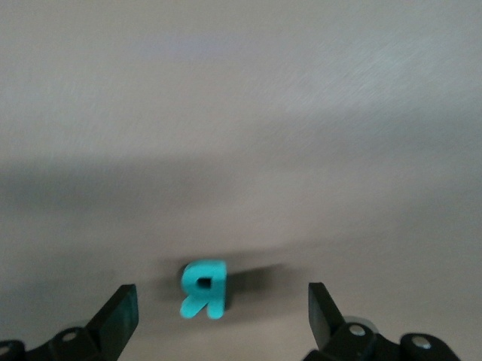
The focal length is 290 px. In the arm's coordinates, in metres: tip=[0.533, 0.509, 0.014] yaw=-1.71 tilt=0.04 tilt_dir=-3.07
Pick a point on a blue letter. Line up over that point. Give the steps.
Blue letter: pixel (203, 281)
Spot straight below the gripper: (223, 284)
Error right in the picture ~ -0.012 m
Error up in the picture ~ -0.001 m
Picture right, in the arm's axes = (cos(yaw), sin(yaw)) = (cos(-1.71), sin(-1.71)) = (-0.139, -0.990)
Picture up, in the arm's axes = (-sin(yaw), cos(yaw)) = (0.990, -0.139)
Move = error right * picture right + error up * picture up = -0.012 * (-0.139, -0.990) + (-0.001) * (0.990, -0.139) = (0.001, 0.012) m
New position = tip + move = (0.533, 0.509) + (0.001, 0.012) = (0.534, 0.521) m
Length of the move = sqrt(0.001**2 + 0.012**2) = 0.012 m
Already lined up (within 0.02 m)? 0.012 < 0.02, so yes
